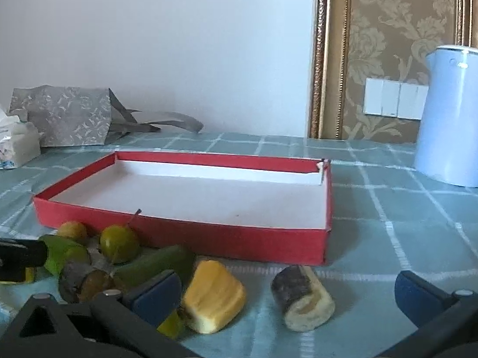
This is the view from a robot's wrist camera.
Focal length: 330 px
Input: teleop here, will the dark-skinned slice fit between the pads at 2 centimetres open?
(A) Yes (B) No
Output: (B) No
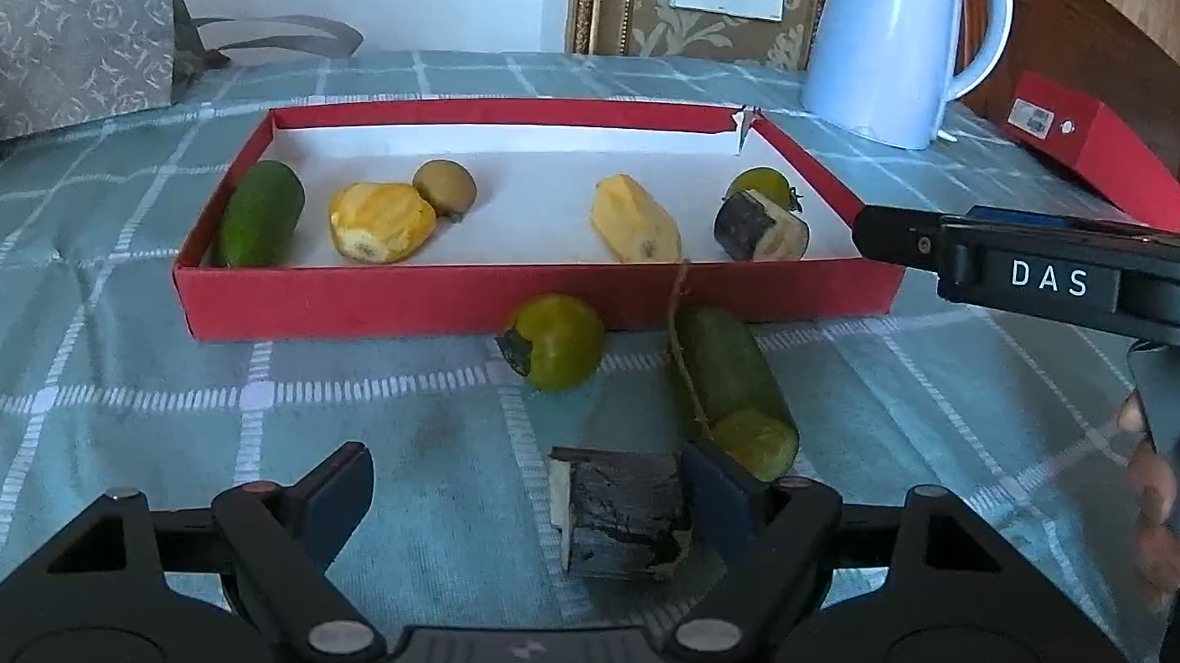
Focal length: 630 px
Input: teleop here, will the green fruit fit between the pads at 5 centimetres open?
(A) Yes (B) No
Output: (A) Yes
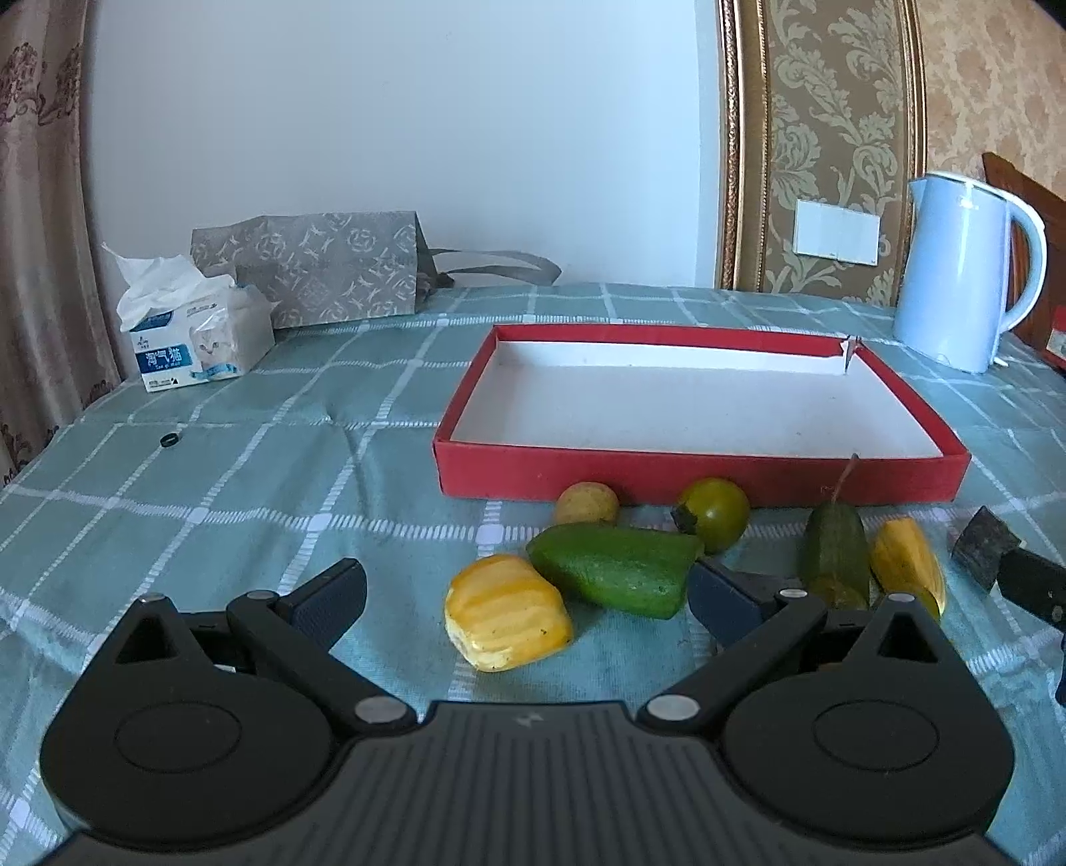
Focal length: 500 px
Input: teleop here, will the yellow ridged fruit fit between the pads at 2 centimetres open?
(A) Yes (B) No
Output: (B) No
